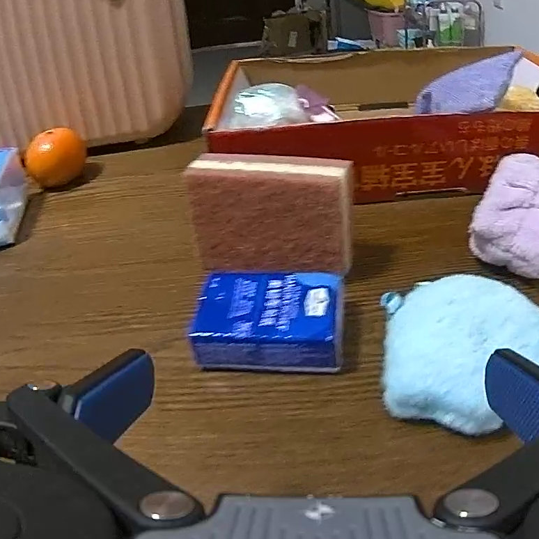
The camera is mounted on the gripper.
1. Between the pink suitcase and the lilac towel at (526, 207), which is at greater depth?
the pink suitcase
2. Whats the length of the blue tissue pack at (255, 320)
0.075 meters
3. Give me the depth of the red cardboard box.
0.373 meters
